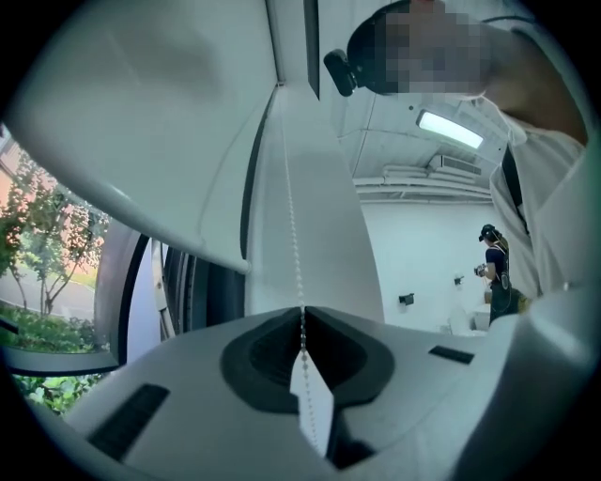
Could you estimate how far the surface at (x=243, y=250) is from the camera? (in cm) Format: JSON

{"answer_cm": 24}

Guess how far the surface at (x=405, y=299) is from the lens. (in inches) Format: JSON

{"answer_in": 62}

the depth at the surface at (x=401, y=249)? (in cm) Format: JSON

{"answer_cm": 185}

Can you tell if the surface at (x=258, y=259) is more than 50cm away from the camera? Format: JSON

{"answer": false}

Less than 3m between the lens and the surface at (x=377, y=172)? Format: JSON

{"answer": true}

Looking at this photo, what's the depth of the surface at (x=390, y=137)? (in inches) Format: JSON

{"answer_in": 55}

